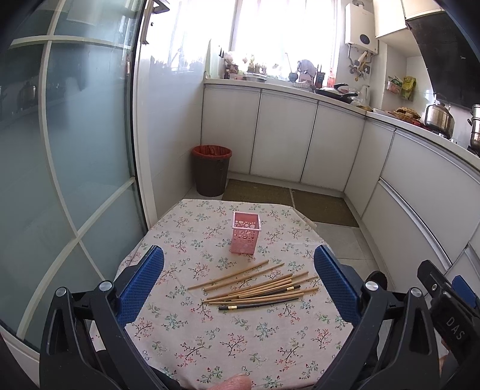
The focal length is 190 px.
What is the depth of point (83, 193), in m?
0.276
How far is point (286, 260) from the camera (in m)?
0.509
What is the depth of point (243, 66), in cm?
145.9
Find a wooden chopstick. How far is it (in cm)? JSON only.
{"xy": [265, 262], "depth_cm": 49.7}
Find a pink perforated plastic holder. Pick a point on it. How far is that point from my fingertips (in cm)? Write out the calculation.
Where the fingertips would meet: at (239, 244), depth ~ 13.1 cm
Pink perforated plastic holder: at (247, 240), depth ~ 49.2 cm
Ahead = object depth - fingertip depth = 49.2 - 13.1 = 36.1 cm
Right of the fingertips ~ 2.1 cm
Down from the fingertips ~ 8.4 cm
Straight-line distance = sqrt(ahead**2 + right**2 + down**2) = sqrt(36.1**2 + 2.1**2 + 8.4**2) = 37.1 cm
